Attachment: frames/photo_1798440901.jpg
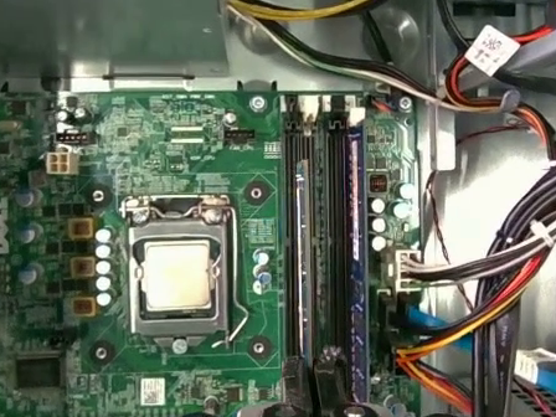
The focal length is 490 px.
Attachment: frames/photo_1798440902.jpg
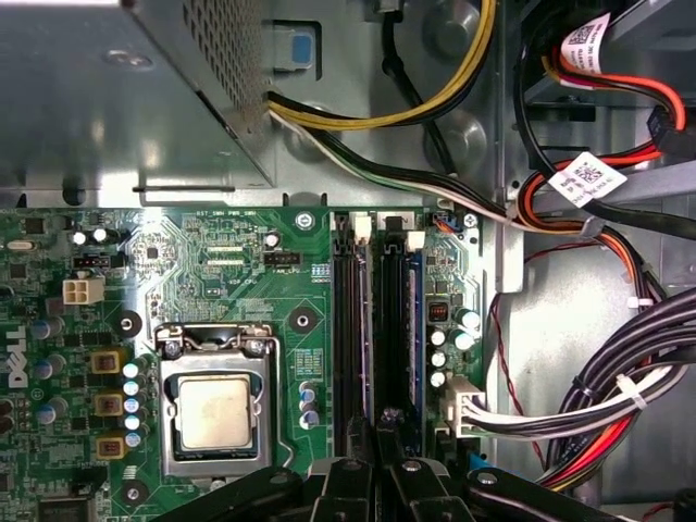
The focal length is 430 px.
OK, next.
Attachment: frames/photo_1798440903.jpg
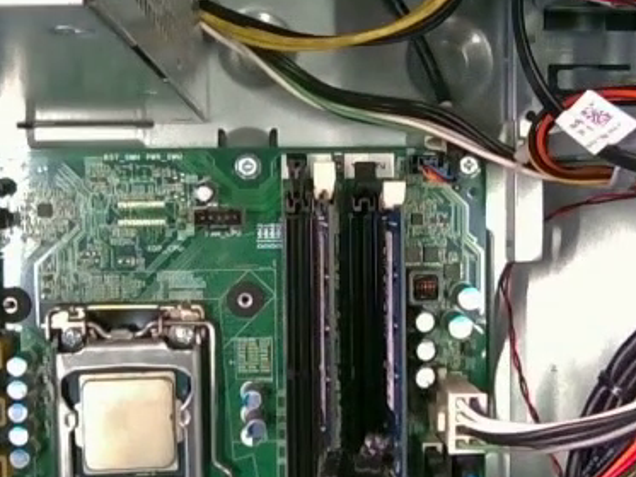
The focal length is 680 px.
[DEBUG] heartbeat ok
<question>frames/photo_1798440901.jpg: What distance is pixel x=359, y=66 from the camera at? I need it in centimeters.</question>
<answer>23.6 cm</answer>
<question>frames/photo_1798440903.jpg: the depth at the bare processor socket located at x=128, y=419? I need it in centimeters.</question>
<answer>21.6 cm</answer>
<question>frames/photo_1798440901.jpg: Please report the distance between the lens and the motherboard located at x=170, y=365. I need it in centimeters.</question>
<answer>24.0 cm</answer>
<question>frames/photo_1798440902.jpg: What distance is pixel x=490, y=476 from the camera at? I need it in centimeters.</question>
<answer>9.5 cm</answer>
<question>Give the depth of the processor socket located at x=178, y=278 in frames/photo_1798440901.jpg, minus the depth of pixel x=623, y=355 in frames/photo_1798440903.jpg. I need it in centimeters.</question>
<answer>4.5 cm</answer>
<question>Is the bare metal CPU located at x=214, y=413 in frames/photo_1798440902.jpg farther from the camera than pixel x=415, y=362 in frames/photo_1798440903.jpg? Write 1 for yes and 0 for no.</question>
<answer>0</answer>
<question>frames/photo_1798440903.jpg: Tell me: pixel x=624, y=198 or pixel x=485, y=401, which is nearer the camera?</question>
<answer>pixel x=485, y=401</answer>
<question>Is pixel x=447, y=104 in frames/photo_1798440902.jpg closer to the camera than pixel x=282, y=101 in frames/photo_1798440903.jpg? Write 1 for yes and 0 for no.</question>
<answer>1</answer>
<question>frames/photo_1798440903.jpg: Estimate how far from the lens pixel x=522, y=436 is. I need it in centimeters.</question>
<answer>19.1 cm</answer>
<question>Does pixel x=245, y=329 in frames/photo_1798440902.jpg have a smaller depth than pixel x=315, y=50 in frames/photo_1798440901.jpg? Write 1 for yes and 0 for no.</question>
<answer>1</answer>
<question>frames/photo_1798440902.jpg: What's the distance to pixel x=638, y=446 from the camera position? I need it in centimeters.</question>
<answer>22.3 cm</answer>
